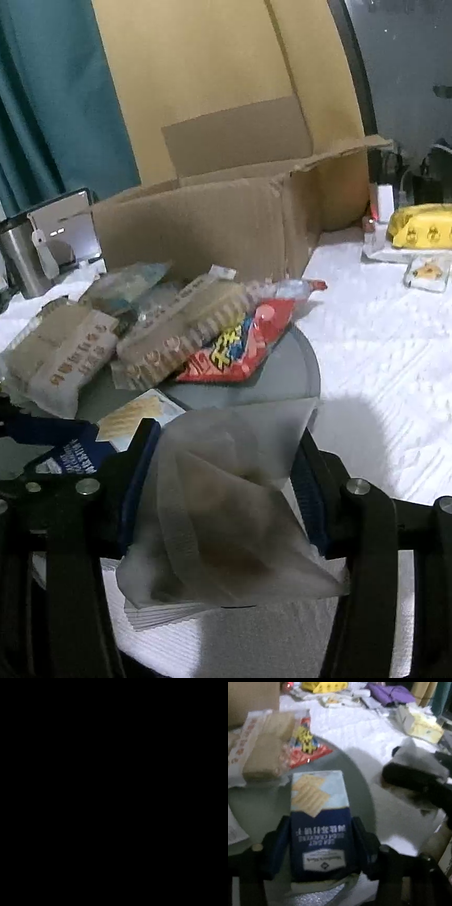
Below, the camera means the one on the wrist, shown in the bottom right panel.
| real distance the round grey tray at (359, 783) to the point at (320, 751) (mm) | 68 |
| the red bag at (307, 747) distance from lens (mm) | 175 |
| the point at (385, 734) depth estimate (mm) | 303 |
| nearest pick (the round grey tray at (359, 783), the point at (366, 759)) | round grey tray at (359, 783) |
